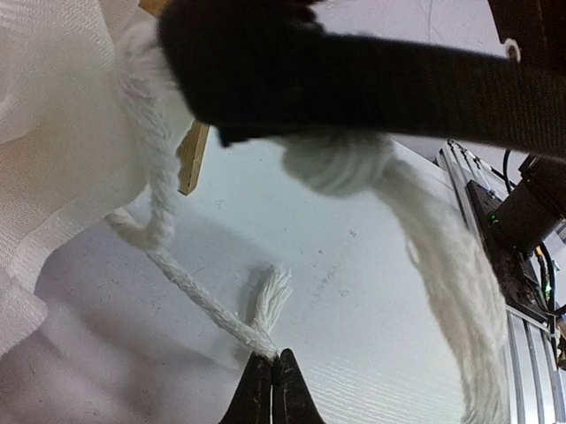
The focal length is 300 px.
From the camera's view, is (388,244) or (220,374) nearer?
(220,374)

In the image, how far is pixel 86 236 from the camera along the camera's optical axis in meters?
0.136

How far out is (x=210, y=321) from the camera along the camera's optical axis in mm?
129

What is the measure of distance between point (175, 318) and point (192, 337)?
1.2 centimetres

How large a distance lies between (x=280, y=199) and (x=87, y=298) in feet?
0.454

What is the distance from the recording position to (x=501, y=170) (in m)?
0.391

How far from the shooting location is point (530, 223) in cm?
21.2

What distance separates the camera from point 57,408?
76 millimetres

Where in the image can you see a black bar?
(354, 71)

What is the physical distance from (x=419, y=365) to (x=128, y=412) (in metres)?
0.150

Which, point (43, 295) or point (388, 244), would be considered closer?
point (43, 295)

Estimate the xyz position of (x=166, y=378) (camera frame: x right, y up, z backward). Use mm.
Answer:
(-44, -69, -104)

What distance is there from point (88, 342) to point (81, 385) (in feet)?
0.064

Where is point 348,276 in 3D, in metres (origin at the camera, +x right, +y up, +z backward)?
(0.044, -0.042, -0.177)

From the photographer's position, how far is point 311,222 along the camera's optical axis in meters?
0.203

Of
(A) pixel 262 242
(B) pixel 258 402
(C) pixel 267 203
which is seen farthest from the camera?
(C) pixel 267 203

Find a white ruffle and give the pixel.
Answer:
(53, 132)

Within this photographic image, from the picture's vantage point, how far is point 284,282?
0.523 ft

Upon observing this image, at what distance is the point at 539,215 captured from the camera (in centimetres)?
20.3

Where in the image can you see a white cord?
(205, 300)
